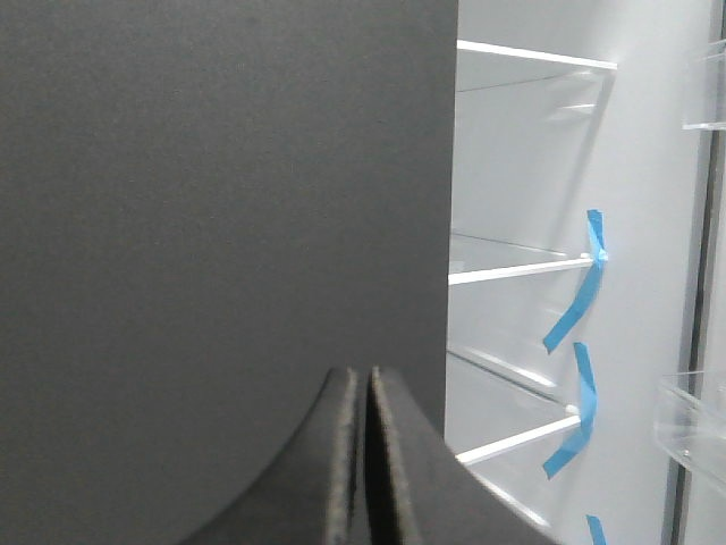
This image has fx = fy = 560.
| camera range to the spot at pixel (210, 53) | 12.4 in |
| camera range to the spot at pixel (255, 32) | 12.8 in |
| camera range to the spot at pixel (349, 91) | 14.0 in |
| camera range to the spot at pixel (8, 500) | 11.7 in |
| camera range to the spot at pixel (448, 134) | 15.5 in |
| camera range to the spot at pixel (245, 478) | 13.7 in |
